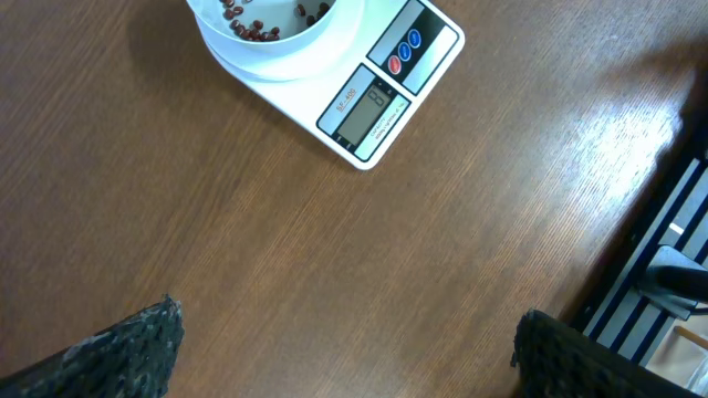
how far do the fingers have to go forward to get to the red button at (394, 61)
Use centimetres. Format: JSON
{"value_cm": 26.0}

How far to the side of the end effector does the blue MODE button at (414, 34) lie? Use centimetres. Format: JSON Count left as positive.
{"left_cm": -5.2}

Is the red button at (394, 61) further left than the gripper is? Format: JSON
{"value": false}

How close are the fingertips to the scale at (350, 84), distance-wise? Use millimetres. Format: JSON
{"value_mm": 249}

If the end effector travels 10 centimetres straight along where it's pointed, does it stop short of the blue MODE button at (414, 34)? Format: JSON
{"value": true}

